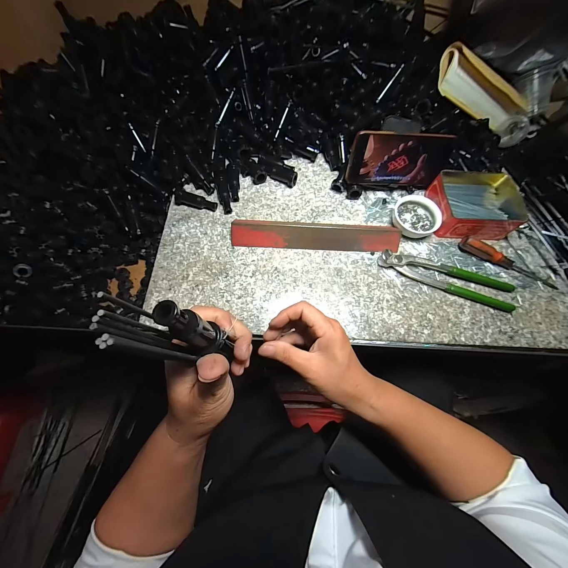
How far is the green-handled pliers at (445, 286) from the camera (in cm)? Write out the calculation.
Opposite edges: (377, 262), (513, 304)
True size across the line of sight ≈ 21.2 cm
Size in the image = √((513 - 377)² + (304 - 262)²) = 142 px
Focal length ≈ 250 px
Distance = focal length × true size / size in the image = 250 × 21.2 / 142 = 37.3 cm
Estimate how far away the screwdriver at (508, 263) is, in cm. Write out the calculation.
Opposite edges: (458, 245), (557, 287)
True size across the line of sight ≈ 16.4 cm
Size in the image = √((557 - 458)² + (287 - 245)²) = 108 px
Distance = focal length × true size / size in the image = 250 × 16.4 / 108 = 38.0 cm
